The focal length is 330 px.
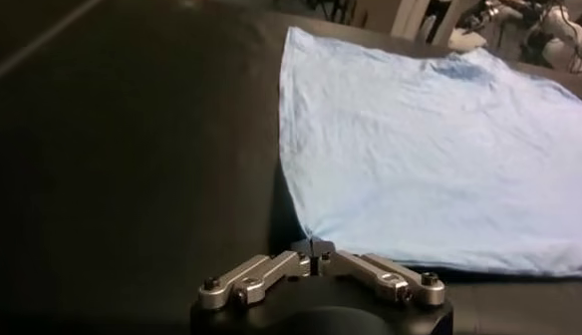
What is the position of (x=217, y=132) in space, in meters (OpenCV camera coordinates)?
(-0.076, -0.037, 0.344)

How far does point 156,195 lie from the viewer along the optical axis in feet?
0.896

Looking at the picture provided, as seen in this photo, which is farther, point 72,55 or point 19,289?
point 72,55

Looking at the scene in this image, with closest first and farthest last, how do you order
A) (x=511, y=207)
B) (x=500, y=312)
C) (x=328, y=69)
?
1. (x=500, y=312)
2. (x=511, y=207)
3. (x=328, y=69)

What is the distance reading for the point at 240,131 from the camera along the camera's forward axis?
352mm

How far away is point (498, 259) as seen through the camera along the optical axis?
0.917ft

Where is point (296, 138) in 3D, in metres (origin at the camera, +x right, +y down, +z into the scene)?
(0.006, -0.032, 0.354)

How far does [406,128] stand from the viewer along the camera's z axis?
405 mm

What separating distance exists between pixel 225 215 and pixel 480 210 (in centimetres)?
25.1

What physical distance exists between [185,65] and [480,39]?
3092mm

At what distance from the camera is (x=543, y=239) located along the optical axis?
31.1cm

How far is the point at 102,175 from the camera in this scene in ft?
0.909

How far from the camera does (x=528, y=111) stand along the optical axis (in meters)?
0.507

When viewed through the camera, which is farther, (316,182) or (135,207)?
(316,182)

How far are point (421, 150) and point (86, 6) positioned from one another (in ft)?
1.699

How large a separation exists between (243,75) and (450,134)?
11.02 inches

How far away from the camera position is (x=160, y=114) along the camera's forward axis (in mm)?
347

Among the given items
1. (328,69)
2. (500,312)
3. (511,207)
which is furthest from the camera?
(328,69)

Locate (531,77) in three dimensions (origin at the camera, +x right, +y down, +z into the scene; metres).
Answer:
(0.468, -0.175, 0.621)

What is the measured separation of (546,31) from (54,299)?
6.712ft

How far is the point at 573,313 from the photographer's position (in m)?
0.262

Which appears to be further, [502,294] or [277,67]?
[277,67]

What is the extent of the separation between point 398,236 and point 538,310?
0.122 m
